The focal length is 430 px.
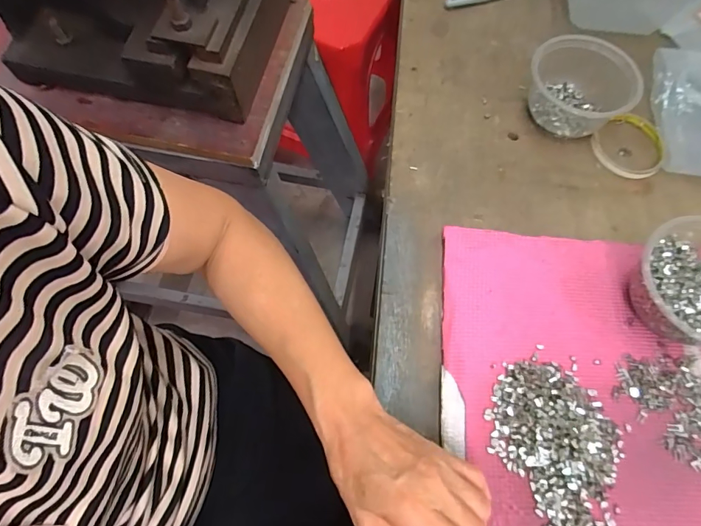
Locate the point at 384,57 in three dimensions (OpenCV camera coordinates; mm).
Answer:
(101, -598, 1244)

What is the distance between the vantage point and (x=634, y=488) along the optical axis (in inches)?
13.13

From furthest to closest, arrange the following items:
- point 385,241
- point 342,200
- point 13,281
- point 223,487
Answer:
point 342,200
point 223,487
point 385,241
point 13,281

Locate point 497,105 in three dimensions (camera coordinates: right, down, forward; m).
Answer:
(0.175, -0.186, 0.501)

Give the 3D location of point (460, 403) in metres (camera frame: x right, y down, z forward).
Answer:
(0.094, 0.119, 0.361)

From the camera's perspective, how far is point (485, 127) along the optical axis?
0.49m

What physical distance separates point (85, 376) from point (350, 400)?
0.17 meters

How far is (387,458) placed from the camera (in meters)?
0.29

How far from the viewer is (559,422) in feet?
1.11

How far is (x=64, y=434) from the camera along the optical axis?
9.66 inches

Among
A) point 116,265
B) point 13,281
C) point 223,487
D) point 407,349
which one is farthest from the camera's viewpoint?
point 223,487

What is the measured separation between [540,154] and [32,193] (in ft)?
1.50

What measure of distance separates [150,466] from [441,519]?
0.826 feet

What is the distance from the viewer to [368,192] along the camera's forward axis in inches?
47.87

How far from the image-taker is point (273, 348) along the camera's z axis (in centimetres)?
34.6

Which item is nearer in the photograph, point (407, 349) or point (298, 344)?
point (298, 344)

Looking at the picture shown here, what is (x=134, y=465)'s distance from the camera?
0.34m

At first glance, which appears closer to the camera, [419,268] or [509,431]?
[509,431]

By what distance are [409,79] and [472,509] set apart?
1.495ft

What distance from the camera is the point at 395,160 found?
468 mm

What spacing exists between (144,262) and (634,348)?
412 mm

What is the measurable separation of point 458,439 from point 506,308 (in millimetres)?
126

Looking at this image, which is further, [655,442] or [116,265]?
[655,442]
